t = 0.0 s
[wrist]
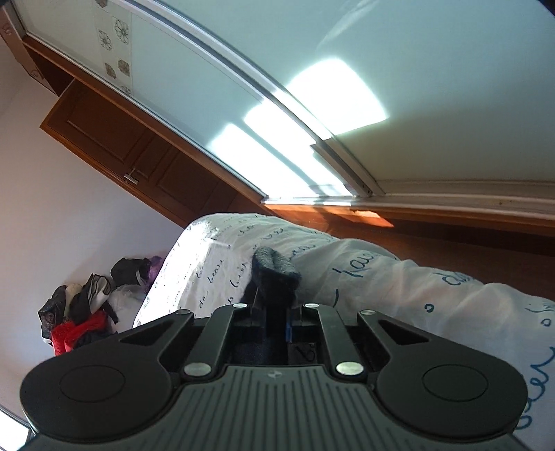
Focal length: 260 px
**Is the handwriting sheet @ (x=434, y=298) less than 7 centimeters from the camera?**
No.

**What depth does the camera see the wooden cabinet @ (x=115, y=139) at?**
Roughly 193.7 centimeters.

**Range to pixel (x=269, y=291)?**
Roughly 10.7 centimeters.

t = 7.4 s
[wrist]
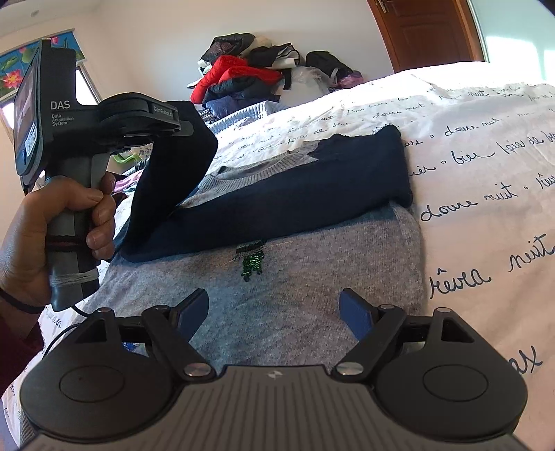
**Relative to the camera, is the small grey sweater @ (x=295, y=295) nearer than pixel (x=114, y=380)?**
No.

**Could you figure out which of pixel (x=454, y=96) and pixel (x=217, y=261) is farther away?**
Pixel (x=454, y=96).

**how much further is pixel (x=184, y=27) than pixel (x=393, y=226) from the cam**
Roughly 172.6 centimeters.

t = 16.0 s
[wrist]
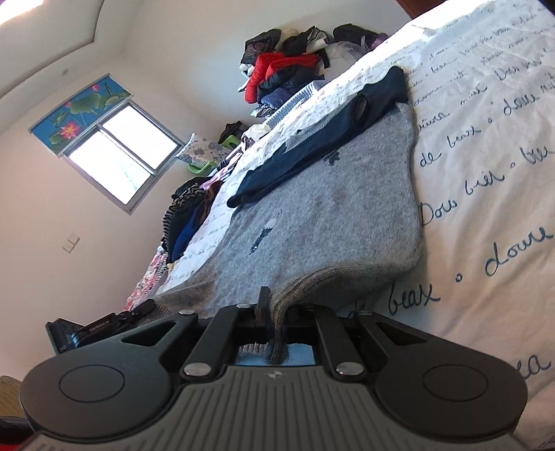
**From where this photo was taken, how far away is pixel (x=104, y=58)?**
Roughly 221.9 centimeters.

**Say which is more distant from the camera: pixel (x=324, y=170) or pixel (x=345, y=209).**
Pixel (x=324, y=170).

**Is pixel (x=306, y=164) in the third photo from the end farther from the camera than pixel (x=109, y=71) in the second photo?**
No.

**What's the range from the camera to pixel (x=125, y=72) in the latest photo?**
Roughly 246.1 centimeters.

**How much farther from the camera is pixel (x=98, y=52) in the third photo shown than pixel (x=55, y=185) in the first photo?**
31.2 centimeters.

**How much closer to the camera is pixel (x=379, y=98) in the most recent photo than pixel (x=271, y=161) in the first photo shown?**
65.2 centimeters.

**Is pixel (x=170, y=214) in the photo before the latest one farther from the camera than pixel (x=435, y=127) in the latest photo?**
Yes.

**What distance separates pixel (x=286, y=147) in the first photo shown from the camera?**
Roughly 81.3 centimeters.

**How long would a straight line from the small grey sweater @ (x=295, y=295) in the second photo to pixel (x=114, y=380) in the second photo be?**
Roughly 14.1 centimeters.

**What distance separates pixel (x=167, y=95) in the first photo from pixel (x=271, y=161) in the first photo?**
Roughly 50.2 centimeters.

